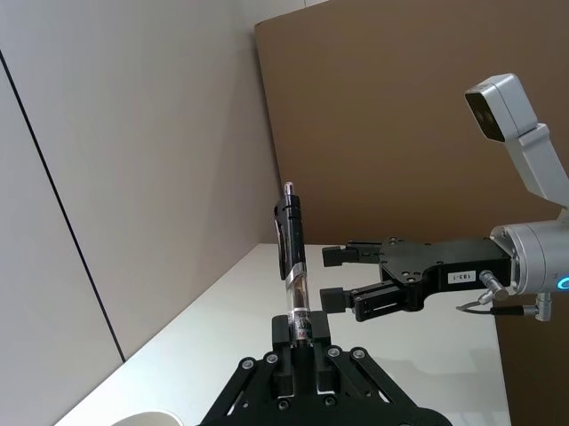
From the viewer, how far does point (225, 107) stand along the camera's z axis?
681mm

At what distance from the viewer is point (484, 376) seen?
1.212ft

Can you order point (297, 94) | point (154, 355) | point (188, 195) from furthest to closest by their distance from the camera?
point (297, 94) > point (188, 195) > point (154, 355)

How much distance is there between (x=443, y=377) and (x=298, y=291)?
295mm

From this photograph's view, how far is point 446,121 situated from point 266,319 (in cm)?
47.2

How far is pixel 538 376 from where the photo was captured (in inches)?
27.00

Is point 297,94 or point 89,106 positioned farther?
point 297,94

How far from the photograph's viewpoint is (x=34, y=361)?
0.376m

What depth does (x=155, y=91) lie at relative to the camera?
52.3 centimetres

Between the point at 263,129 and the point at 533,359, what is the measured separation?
0.738m

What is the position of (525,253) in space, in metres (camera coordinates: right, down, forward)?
(0.168, 0.027, 0.240)

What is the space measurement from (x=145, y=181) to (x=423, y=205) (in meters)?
0.512

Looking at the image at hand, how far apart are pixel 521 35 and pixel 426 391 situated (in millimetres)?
553

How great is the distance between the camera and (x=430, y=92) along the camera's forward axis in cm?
62.5

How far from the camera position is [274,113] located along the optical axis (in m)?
0.768

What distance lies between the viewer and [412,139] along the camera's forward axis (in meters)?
0.664

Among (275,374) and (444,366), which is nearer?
(275,374)

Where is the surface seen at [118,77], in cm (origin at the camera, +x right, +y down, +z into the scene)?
(-22.2, -18.4, 46.6)

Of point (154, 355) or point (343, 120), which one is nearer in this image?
point (154, 355)

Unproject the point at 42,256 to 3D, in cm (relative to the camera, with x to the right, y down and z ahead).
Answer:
(-26.8, 4.7, 38.5)

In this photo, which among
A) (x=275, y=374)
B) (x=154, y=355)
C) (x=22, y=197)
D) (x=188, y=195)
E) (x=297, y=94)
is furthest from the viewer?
(x=297, y=94)

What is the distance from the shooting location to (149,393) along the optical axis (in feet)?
1.292

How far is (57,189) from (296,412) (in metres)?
0.402
